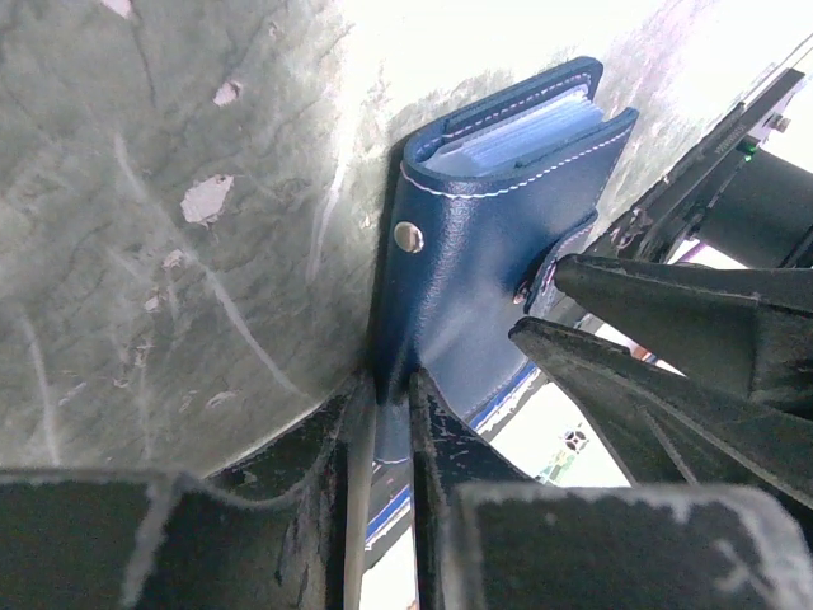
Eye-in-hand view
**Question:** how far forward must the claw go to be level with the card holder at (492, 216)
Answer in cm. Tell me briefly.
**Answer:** About 0.7 cm.

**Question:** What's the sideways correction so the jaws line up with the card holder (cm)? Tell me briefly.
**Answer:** Approximately 2.2 cm right.

